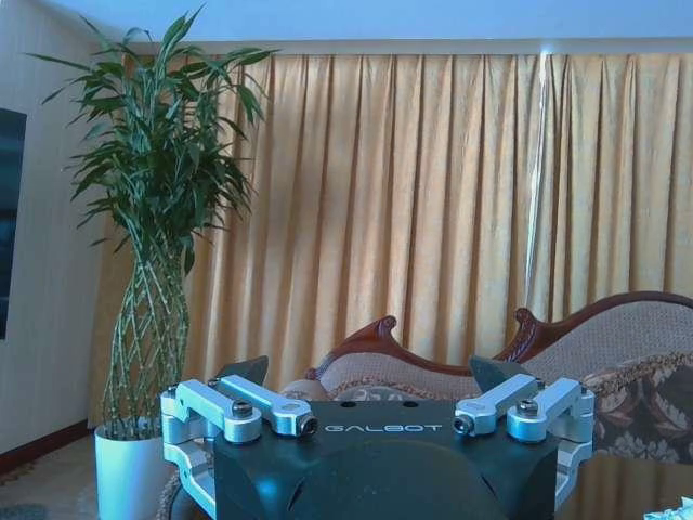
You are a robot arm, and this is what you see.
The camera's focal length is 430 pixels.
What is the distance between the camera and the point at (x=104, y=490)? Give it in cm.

172.7 centimeters.

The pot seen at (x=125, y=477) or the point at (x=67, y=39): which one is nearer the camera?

The pot seen at (x=125, y=477).

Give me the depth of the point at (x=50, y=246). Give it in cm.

225.7 centimeters.

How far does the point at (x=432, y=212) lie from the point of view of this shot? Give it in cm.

237.2 centimeters.

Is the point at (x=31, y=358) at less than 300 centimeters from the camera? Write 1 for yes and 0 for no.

1

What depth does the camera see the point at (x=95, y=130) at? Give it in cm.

163.5 centimeters.

